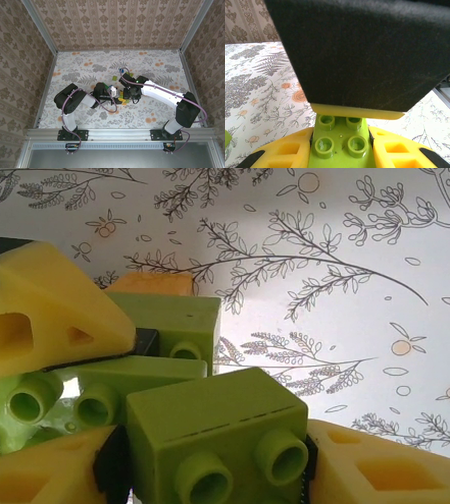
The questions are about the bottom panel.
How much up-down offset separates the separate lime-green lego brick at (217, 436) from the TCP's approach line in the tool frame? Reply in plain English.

Should be 1.8 cm up.

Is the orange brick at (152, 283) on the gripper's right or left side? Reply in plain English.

Left, that's it.

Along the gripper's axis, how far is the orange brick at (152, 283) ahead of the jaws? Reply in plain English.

9.3 cm along the approach axis.

